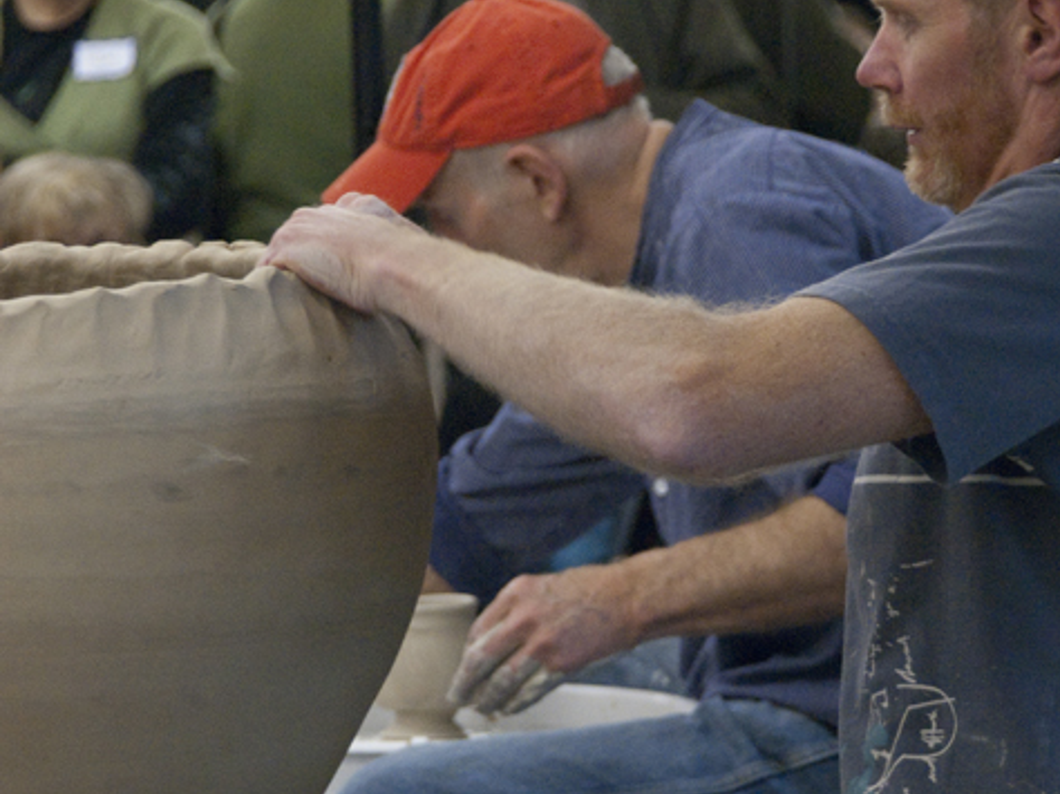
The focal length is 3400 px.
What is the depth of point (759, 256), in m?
3.075
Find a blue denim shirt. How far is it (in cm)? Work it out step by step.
Position in the image: (710, 258)
Edge pixels: (490, 598), (803, 137)
Apparent size = √((803 − 490)² + (598 − 137)²) = 557 px
Real size ≈ 52.2 cm
Depth = focal length × real size / apparent size = 3400 × 52.2 / 557 = 318.6 cm
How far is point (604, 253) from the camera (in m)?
3.283
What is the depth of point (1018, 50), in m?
2.516
